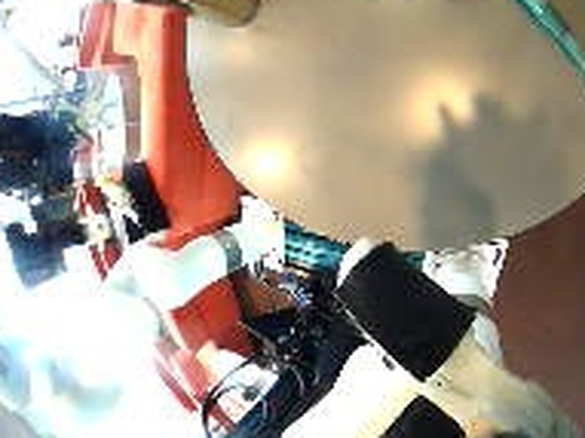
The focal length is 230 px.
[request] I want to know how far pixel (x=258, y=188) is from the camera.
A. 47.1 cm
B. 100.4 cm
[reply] A.
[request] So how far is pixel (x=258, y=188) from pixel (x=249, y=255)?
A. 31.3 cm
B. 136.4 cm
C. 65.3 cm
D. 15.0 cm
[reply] D.
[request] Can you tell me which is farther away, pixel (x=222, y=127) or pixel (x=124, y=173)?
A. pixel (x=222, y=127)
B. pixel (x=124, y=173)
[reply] B.
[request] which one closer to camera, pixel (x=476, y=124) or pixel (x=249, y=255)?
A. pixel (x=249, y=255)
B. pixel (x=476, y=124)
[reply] B.
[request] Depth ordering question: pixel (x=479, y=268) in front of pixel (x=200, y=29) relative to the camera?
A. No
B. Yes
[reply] B.
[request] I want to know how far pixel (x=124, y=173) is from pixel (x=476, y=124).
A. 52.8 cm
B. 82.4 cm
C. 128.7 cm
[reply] C.
